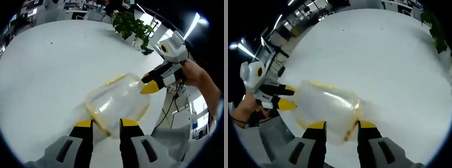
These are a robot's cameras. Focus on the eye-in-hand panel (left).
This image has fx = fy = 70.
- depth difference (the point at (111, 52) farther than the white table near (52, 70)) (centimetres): 18
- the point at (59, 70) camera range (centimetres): 20
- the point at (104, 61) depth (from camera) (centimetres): 30
